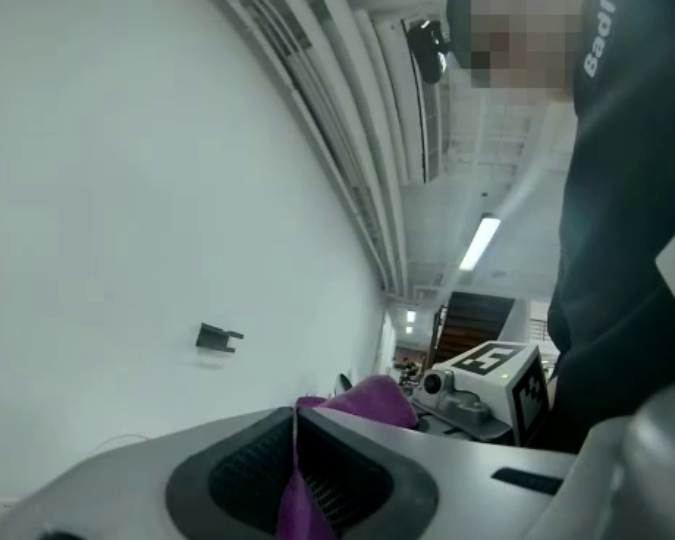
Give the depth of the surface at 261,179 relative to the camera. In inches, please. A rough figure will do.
42 inches

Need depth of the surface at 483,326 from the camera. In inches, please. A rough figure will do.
168 inches

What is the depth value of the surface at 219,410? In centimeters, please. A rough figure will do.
81 centimeters

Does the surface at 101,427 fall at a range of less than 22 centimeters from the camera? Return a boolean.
false

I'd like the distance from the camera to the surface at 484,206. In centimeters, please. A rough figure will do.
227 centimeters

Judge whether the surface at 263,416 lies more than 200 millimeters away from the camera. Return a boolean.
false

